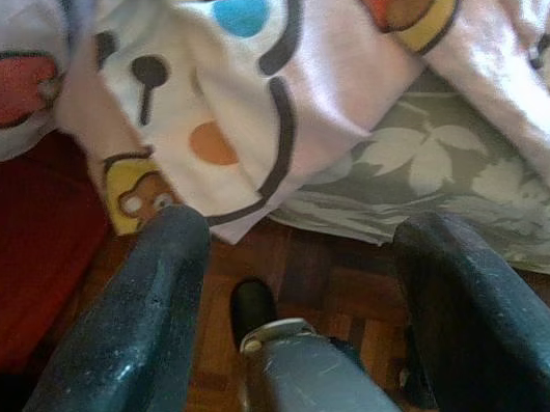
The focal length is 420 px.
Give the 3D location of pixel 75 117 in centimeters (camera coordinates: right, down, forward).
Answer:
(-12.0, -5.3, 24.8)

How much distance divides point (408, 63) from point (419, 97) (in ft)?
0.108

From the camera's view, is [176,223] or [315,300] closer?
[176,223]

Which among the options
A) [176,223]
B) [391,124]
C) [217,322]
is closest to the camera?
[176,223]

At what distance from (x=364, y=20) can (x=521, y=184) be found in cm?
16.5

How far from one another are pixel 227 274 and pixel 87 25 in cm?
49.9

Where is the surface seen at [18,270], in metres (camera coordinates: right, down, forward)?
(-0.289, 0.072, 0.464)

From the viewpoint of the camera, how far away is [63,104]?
245 mm

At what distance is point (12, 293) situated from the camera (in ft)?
1.560

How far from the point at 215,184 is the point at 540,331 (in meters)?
0.211

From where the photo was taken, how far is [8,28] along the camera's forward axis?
0.665ft

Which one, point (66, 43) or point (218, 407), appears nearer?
point (66, 43)

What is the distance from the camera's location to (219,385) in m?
0.654

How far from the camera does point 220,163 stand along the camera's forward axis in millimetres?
248

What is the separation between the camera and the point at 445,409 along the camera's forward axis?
7.8 cm

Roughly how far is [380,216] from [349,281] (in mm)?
332

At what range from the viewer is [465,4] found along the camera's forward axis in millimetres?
218

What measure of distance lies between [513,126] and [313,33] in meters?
0.134

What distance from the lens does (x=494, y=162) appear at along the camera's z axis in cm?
28.5

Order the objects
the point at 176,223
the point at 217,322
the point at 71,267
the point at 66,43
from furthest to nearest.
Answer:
1. the point at 217,322
2. the point at 71,267
3. the point at 66,43
4. the point at 176,223

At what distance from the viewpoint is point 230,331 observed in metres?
0.665

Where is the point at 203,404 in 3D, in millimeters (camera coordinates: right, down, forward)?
(-112, 310, 650)

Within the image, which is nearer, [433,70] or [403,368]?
[433,70]
